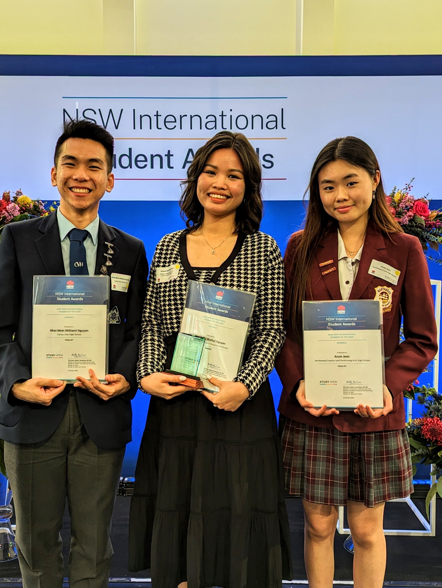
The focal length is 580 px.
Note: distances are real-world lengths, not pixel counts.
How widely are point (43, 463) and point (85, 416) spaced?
0.63 feet

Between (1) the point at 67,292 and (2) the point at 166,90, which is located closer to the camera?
(1) the point at 67,292

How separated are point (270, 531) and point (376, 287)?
2.57 ft

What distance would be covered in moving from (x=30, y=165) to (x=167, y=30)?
1.20m

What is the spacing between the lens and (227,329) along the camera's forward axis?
159cm

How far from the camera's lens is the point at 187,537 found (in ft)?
5.50

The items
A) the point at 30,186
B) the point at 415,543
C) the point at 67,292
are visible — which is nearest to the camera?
the point at 67,292

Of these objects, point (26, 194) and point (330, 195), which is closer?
point (330, 195)

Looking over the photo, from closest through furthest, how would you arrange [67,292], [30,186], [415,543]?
[67,292] < [415,543] < [30,186]

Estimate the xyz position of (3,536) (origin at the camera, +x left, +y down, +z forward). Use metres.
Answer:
(1.04, 1.16, 2.75)

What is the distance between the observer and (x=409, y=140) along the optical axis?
3.49 metres

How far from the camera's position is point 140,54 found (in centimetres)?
365

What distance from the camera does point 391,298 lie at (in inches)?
69.1

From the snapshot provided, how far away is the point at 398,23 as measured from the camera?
146 inches

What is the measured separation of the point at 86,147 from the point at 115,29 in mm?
2256

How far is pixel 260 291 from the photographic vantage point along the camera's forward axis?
1684 millimetres

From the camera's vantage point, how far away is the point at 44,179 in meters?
3.47

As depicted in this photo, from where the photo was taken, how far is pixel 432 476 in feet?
9.23

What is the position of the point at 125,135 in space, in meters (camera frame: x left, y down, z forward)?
(0.57, -0.94, 3.46)

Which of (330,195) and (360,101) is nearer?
(330,195)

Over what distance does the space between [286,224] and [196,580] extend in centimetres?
232

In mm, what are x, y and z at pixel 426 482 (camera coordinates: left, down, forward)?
(-1267, 1163, 3600)

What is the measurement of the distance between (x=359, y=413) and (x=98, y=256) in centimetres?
90
